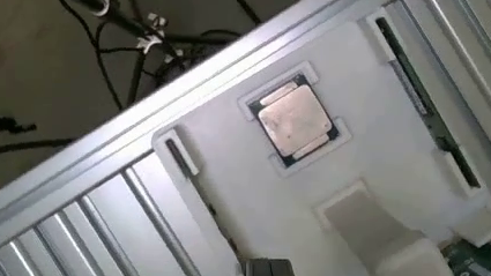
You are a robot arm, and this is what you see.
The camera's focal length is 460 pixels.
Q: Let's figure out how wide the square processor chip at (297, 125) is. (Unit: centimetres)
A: 4.3 cm
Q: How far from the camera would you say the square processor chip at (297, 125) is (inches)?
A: 12.6 in
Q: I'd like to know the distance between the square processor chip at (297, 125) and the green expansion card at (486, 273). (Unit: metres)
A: 0.149 m
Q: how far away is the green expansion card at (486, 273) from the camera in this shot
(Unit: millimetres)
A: 277 mm
